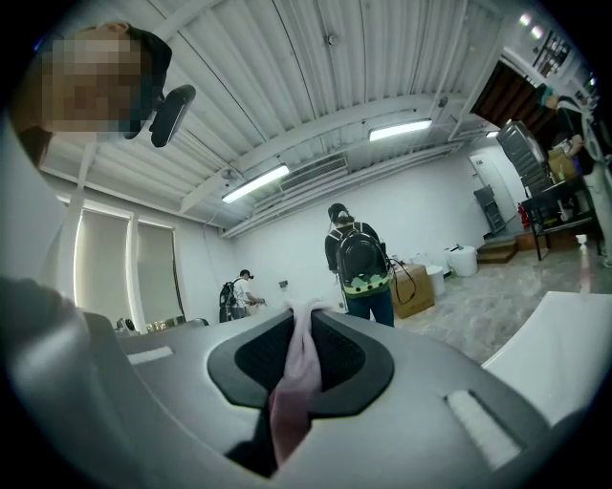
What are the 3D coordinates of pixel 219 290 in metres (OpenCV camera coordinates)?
(-1.797, 1.073, 2.623)

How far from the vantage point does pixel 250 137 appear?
1.527 metres

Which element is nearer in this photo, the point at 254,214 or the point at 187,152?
the point at 187,152

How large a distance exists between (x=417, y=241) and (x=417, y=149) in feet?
6.892

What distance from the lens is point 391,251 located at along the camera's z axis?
8.411 feet

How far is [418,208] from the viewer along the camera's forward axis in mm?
2513

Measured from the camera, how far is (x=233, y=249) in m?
3.505

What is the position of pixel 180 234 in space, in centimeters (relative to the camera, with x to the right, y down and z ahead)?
(-241.0, -8.5, 223.9)

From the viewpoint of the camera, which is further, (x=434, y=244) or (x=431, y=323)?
(x=434, y=244)

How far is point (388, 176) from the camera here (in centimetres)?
276.8

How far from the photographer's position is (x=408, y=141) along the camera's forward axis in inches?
88.85

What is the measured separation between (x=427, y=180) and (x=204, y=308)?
5234 millimetres

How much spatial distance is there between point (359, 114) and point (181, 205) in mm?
3130

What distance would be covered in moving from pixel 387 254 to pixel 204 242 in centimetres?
378.3

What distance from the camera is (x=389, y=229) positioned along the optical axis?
2630mm

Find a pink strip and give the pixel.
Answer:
[292, 391]

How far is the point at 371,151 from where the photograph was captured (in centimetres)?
243.5

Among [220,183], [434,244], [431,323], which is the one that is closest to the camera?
[431,323]
